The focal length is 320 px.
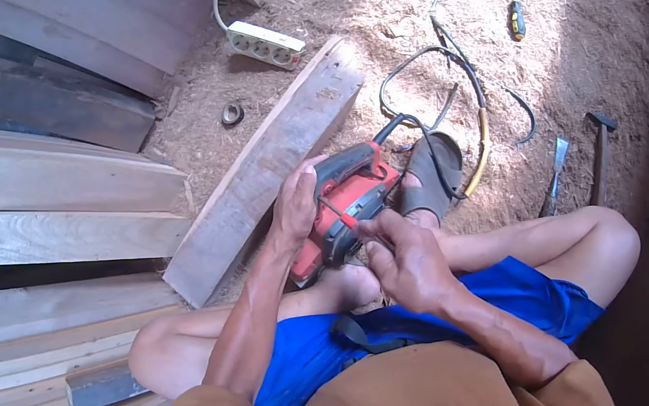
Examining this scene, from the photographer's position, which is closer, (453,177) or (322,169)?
(322,169)

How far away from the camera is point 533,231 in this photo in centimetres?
40.4

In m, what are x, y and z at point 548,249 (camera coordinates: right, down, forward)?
(0.328, 0.058, 0.377)

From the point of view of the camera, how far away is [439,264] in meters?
0.33

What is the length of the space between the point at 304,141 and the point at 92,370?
0.62 metres

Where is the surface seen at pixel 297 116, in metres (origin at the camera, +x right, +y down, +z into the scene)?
(-0.045, -0.148, 0.529)

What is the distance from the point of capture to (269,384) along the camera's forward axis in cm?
39.2

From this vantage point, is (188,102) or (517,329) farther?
(188,102)

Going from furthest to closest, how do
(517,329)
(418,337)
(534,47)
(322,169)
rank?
(534,47) → (322,169) → (418,337) → (517,329)

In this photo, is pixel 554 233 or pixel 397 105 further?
pixel 397 105

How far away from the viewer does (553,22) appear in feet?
1.70

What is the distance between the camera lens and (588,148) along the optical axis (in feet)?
1.69

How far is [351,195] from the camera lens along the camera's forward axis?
508mm

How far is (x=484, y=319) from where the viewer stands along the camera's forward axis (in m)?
0.29

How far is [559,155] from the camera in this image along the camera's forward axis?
0.54 metres

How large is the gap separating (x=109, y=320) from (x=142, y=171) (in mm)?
303

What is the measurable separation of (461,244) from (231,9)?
2.204 ft

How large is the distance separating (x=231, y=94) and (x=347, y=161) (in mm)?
334

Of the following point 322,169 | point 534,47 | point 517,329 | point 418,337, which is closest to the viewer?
point 517,329

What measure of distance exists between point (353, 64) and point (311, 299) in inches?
16.19

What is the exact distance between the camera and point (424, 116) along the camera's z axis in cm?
58.3

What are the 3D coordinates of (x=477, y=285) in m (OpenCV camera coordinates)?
(0.229, 0.118, 0.422)

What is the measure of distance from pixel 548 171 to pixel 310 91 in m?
0.51
